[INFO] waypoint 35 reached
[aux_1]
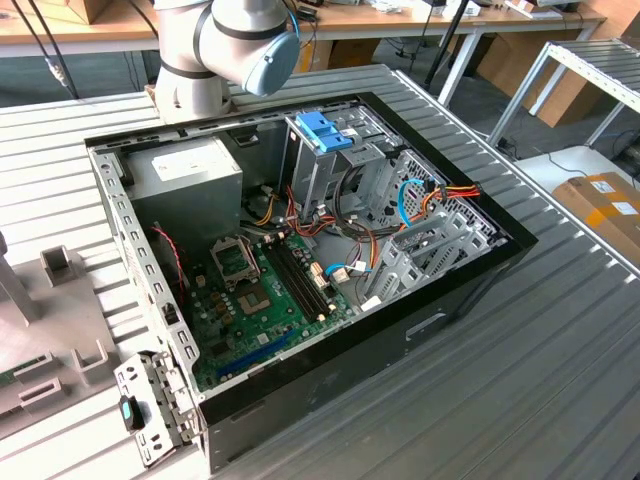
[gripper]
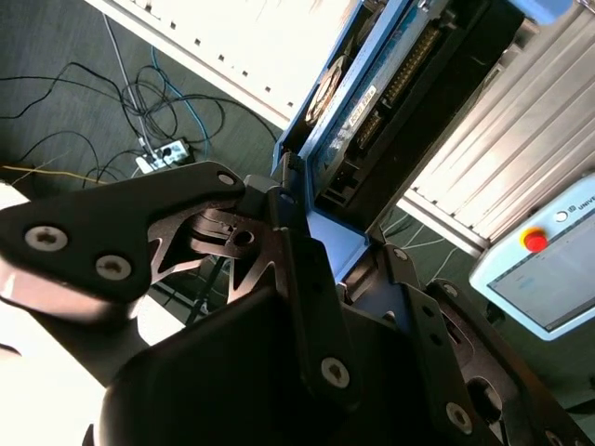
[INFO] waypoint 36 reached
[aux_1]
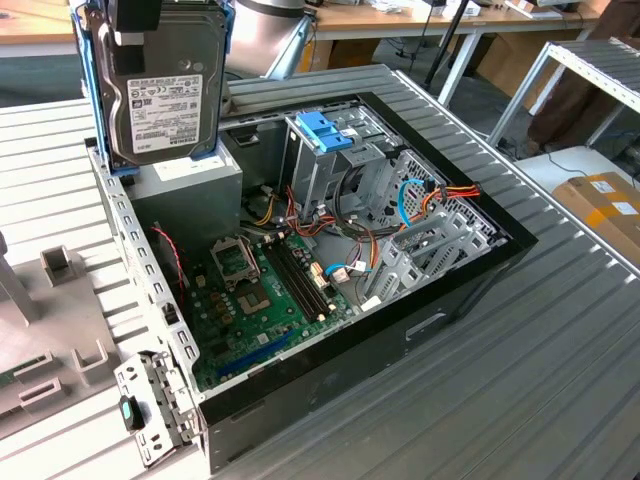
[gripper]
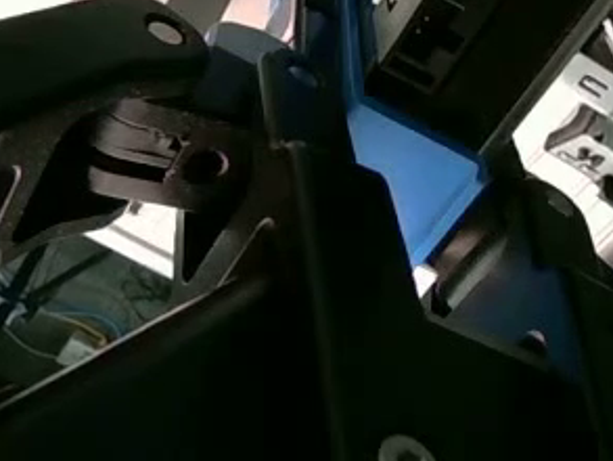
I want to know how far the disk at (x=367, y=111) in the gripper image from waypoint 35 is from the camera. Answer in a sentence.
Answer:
The depth of the disk at (x=367, y=111) in the gripper image from waypoint 35 is 125mm.
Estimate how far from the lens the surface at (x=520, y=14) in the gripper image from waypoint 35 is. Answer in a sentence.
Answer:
The camera sees the surface at (x=520, y=14) in the gripper image from waypoint 35 at a depth of 106mm.
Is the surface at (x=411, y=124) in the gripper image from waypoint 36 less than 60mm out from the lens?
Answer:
No.
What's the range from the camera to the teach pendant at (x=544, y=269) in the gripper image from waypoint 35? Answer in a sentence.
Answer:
The camera is separated from the teach pendant at (x=544, y=269) in the gripper image from waypoint 35 by 595mm.
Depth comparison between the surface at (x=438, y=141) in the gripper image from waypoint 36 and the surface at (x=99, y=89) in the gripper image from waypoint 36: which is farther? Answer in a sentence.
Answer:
Between the surface at (x=438, y=141) in the gripper image from waypoint 36 and the surface at (x=99, y=89) in the gripper image from waypoint 36, the more distant from the lens is the surface at (x=438, y=141) in the gripper image from waypoint 36.
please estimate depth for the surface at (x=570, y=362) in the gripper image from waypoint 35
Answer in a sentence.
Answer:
The surface at (x=570, y=362) in the gripper image from waypoint 35 sits 1836mm from the camera.
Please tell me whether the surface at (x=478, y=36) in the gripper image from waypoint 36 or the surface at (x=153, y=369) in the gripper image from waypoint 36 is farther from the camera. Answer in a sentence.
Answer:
When the surface at (x=478, y=36) in the gripper image from waypoint 36 and the surface at (x=153, y=369) in the gripper image from waypoint 36 are compared by camera distance, the farther is the surface at (x=478, y=36) in the gripper image from waypoint 36.
